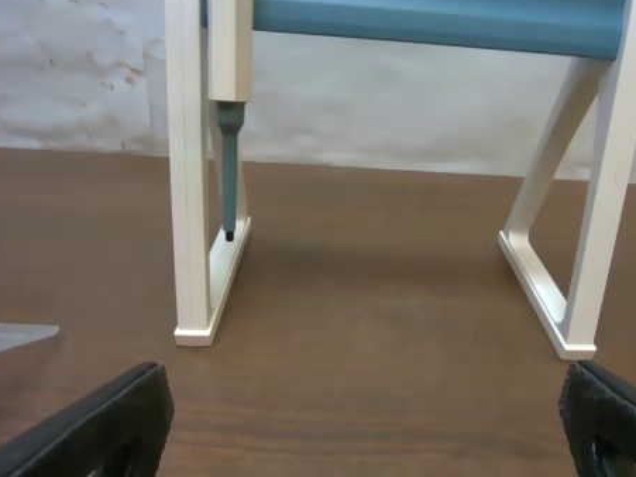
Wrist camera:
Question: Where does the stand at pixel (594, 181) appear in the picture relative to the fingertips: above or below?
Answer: above

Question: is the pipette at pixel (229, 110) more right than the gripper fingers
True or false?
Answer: false

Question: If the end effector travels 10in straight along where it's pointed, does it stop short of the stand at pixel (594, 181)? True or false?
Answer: false

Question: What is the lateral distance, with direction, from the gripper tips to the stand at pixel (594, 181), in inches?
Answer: right 5.8

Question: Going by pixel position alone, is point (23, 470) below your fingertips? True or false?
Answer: true

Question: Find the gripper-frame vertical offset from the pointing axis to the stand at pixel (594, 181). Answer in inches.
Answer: down 1.7

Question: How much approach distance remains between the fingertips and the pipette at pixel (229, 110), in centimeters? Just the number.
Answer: 19.5

